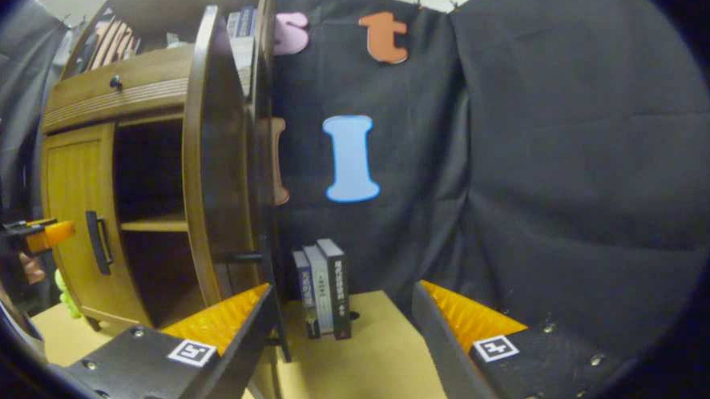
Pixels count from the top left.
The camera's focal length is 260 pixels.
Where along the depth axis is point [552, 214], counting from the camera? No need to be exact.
27in
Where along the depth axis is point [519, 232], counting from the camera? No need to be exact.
30in
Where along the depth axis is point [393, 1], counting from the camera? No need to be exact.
33in
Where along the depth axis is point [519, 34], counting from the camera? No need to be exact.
26in
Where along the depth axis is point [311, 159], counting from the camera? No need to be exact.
33in
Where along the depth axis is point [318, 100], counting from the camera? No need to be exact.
33in
